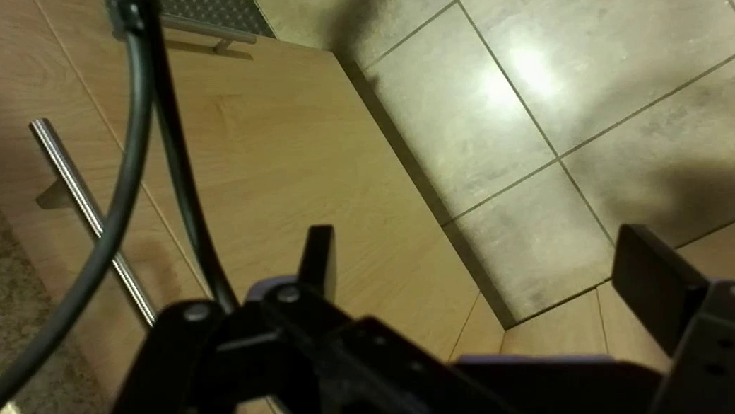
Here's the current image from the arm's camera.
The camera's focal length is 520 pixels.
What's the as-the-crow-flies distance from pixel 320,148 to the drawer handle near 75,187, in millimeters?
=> 396 millimeters
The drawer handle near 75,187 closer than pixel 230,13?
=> Yep
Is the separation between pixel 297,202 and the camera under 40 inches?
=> Yep
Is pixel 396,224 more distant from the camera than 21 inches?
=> Yep
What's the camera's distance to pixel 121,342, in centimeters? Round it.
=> 32 centimeters
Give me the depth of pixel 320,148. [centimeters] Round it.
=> 69 centimeters
